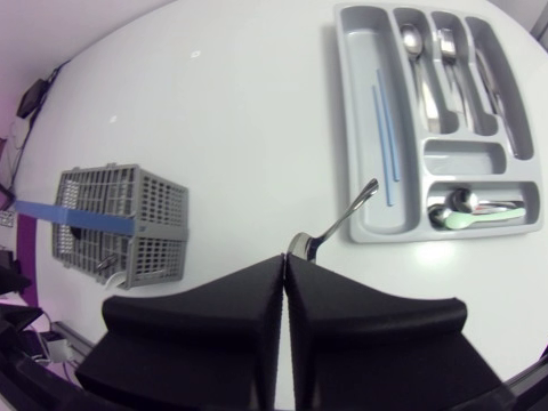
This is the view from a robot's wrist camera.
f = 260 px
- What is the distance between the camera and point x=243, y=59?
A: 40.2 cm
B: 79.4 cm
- A
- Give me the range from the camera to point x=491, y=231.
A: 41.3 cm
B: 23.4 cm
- B
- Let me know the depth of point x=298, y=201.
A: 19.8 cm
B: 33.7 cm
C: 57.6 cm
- B
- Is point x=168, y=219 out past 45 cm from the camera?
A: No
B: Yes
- A
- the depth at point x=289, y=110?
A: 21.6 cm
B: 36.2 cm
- B
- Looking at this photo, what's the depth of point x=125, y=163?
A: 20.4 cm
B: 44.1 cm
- B
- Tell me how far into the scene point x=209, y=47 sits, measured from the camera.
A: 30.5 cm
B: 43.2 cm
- B
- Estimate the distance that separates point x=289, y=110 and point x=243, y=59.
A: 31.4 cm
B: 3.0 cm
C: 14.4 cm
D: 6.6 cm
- C
